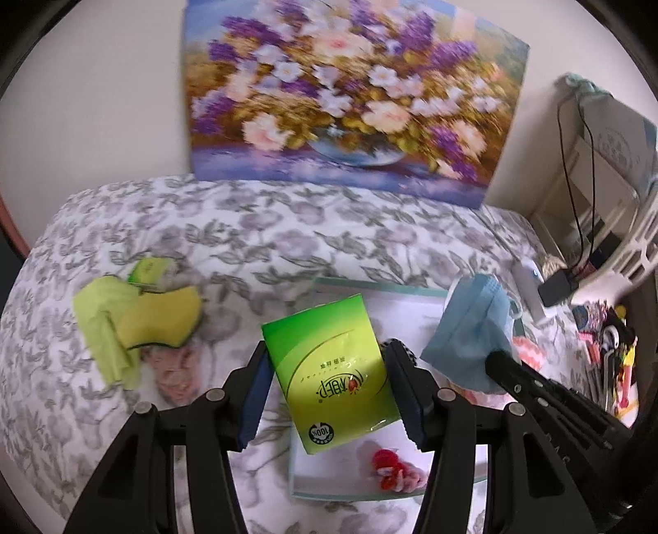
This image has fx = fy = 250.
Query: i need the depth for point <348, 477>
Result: about 0.193 metres
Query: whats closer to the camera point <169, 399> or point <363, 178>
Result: point <169, 399>
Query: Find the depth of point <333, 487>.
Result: about 0.185 metres
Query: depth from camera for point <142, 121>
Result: about 0.353 metres
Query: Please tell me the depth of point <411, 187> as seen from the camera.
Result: about 0.438 metres
